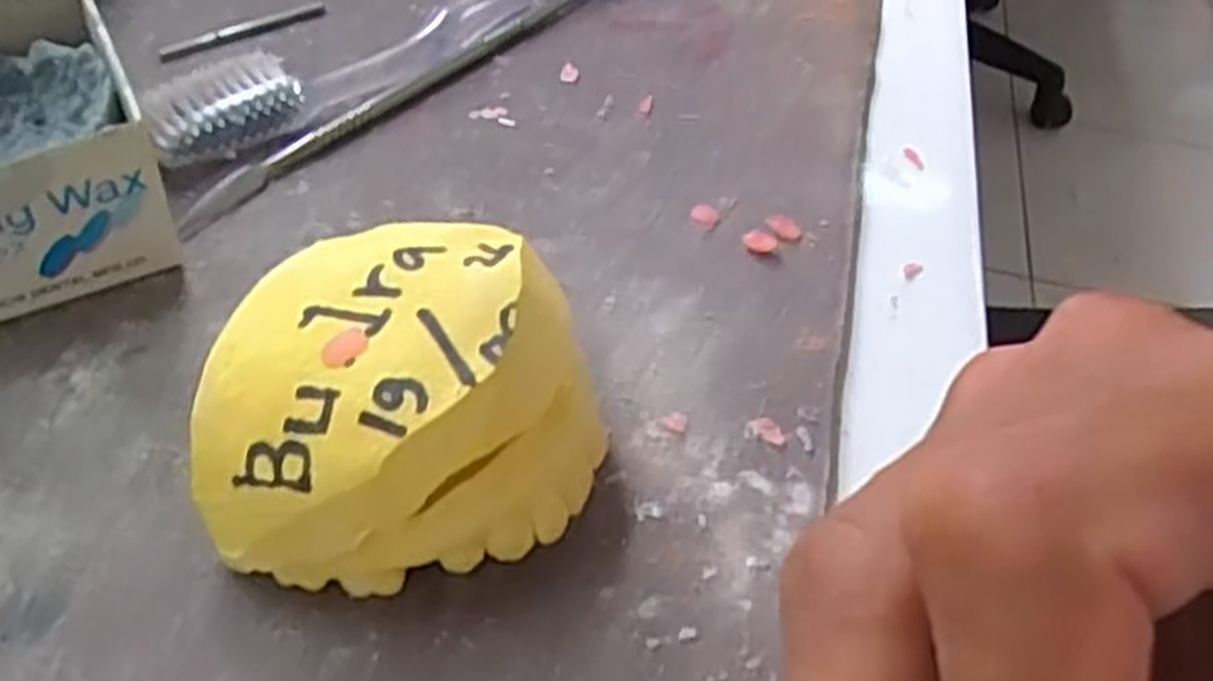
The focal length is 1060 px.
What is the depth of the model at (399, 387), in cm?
16.6
